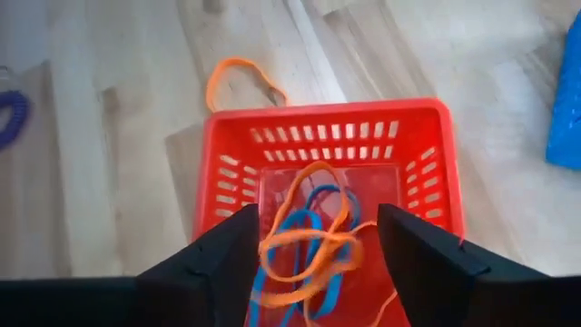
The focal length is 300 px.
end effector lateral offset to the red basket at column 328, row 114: 0.4 centimetres to the right
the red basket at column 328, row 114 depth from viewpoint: 13.4 centimetres
